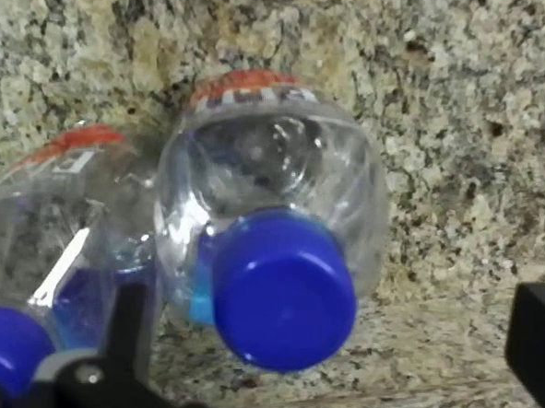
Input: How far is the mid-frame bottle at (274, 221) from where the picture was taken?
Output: 15.0 cm.
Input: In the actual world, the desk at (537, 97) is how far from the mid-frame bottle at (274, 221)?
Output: 20.5 cm.
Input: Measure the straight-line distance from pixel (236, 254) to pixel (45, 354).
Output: 5.2 cm.
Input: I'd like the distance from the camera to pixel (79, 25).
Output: 29.0 cm.
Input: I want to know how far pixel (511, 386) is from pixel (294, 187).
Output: 12.6 cm.
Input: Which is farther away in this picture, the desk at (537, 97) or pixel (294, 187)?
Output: The desk at (537, 97).
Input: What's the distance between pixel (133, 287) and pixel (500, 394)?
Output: 14.7 cm.
